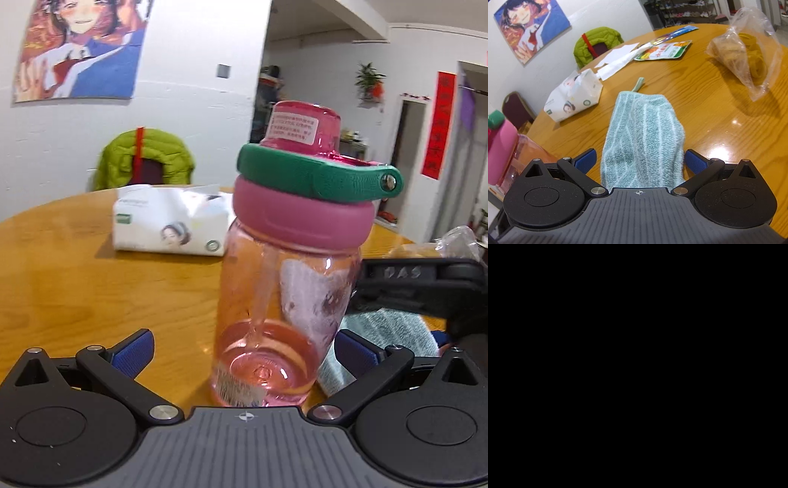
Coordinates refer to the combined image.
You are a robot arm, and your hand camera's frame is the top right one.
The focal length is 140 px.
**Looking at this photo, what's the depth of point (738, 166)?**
The depth is 71 millimetres.

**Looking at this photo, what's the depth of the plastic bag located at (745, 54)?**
The depth is 127 millimetres.

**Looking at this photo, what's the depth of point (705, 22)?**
The depth is 2015 millimetres.

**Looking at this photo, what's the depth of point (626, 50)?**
The depth is 523 millimetres.

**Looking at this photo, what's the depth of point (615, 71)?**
The depth is 410 millimetres.

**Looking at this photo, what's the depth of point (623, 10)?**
The depth is 1251 millimetres.

